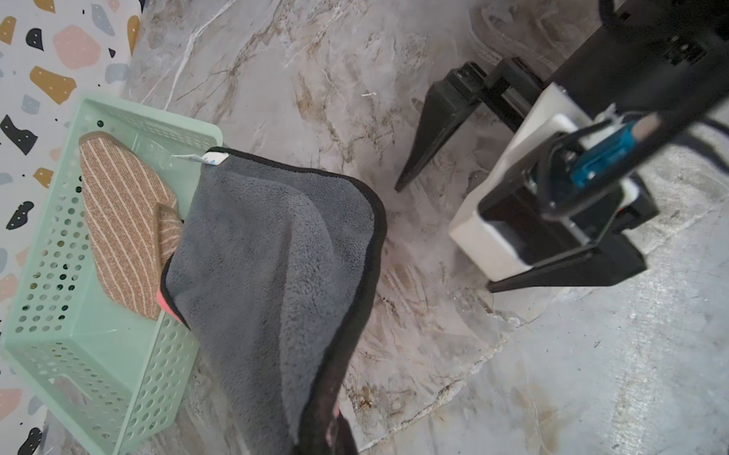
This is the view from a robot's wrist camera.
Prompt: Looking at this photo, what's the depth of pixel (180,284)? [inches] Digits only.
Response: 10.7

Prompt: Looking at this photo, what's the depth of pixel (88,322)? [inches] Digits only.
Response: 16.7

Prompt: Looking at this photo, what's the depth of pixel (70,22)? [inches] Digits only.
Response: 16.9

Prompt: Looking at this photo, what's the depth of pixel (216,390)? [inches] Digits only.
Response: 13.9

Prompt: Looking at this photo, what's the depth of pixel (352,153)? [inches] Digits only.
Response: 14.0

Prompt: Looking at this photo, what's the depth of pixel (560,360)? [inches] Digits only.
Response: 11.0

